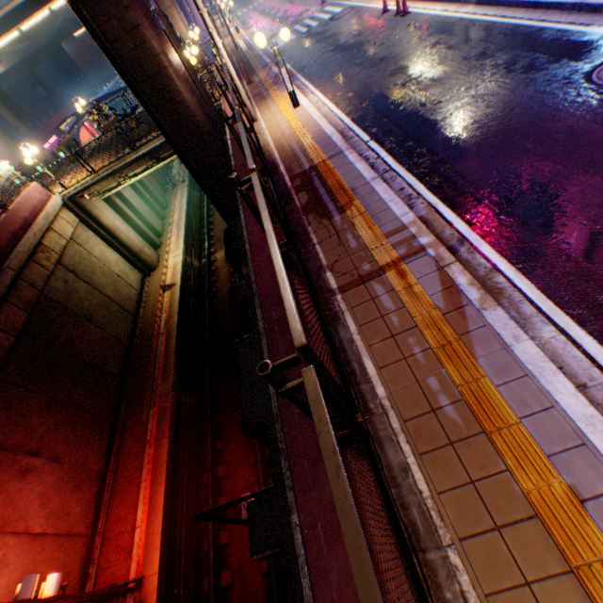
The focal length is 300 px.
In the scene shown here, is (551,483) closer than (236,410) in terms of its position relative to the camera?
Yes

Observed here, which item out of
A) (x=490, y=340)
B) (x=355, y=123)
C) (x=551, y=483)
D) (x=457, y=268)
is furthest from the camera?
(x=355, y=123)

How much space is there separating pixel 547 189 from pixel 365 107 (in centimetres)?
595

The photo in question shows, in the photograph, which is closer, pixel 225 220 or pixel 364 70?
pixel 364 70

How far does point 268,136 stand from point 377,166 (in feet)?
15.4

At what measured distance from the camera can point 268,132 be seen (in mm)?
9852

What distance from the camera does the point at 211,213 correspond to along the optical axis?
2416cm

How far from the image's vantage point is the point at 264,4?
3481 centimetres

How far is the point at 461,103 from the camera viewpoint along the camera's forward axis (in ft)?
22.7

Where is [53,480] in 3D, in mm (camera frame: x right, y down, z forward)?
(-8125, 5874, 9867)

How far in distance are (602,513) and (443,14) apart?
14727mm

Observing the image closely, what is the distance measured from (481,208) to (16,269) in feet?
50.4

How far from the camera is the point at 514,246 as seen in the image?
13.9ft

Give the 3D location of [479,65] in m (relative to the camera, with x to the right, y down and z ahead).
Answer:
(4.48, -5.96, 7.61)

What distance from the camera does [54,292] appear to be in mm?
12859

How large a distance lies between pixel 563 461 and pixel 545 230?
3077mm

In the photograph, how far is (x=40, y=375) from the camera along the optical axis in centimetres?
1092

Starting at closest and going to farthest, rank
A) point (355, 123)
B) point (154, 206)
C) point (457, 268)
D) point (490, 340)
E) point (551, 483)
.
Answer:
1. point (551, 483)
2. point (490, 340)
3. point (457, 268)
4. point (355, 123)
5. point (154, 206)

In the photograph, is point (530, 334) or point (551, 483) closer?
point (551, 483)

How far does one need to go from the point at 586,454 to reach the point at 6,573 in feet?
42.7

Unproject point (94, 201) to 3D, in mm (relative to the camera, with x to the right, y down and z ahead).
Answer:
(-11436, -5549, 16672)

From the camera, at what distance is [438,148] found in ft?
20.5

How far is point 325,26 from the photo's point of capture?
16.5m
